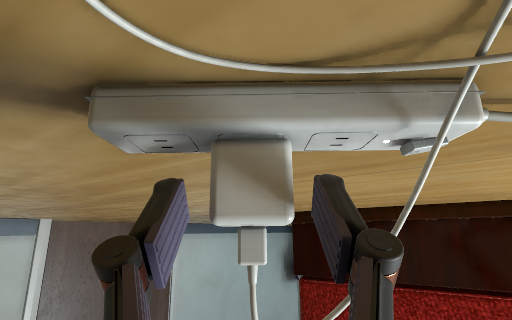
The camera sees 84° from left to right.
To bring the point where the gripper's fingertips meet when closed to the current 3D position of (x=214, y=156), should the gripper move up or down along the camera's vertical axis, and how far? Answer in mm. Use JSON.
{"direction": "up", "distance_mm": 25}

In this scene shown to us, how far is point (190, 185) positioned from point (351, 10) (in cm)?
42.3

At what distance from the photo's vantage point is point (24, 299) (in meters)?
1.347

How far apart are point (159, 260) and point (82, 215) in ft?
4.386

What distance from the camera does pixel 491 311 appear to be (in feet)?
2.474

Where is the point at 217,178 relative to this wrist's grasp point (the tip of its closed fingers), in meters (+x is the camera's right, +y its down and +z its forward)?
(-0.017, -0.014, 0.018)

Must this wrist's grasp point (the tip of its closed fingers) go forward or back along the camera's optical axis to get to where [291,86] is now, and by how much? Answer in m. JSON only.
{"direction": "forward", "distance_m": 0.018}

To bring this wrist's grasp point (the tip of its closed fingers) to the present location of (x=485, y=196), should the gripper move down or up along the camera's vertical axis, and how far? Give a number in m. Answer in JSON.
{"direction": "down", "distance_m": 0.065}

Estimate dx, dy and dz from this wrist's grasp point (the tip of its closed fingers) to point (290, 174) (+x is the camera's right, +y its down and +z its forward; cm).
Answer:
(2.1, -1.6, 1.9)

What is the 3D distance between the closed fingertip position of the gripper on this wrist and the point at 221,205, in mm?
20

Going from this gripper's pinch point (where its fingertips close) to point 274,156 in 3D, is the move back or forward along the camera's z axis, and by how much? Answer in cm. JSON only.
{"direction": "forward", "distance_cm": 2.0}

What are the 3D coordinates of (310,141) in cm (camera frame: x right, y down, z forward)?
(3.2, -1.1, 16.9)

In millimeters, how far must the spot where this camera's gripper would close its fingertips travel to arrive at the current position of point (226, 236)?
2528

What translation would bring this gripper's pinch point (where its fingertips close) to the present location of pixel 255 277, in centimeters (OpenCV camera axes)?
(0.3, 3.8, 1.6)

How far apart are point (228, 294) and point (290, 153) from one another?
260.2cm

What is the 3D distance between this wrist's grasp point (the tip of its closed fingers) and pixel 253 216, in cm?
1.4

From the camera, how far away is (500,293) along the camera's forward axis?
0.760 meters

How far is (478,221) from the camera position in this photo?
803 mm

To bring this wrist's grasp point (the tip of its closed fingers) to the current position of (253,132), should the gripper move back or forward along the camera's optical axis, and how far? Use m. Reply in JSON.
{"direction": "forward", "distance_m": 0.019}

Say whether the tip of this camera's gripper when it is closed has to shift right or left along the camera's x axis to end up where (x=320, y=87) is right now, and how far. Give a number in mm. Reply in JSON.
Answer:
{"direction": "right", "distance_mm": 37}
